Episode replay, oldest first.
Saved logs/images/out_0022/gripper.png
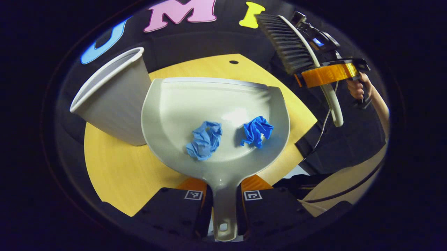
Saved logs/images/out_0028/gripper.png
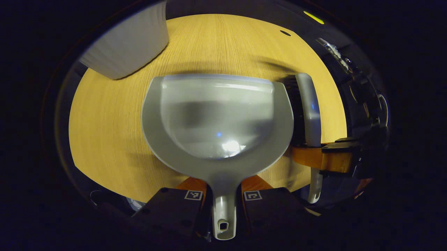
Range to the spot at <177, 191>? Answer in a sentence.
I'd estimate 3 in.
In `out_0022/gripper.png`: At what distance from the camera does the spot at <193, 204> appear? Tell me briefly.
Around 2 in.
